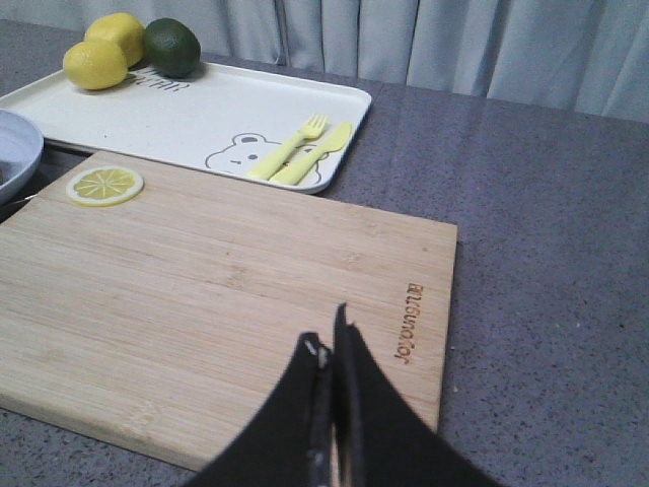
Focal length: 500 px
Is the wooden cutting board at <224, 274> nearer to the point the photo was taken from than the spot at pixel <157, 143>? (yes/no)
yes
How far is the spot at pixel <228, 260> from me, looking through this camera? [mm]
352 mm
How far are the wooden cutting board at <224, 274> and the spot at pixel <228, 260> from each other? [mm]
15 mm
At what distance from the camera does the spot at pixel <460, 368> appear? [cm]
31.0 cm
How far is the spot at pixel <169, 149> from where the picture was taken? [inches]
19.8 in
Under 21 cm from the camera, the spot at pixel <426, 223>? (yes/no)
no
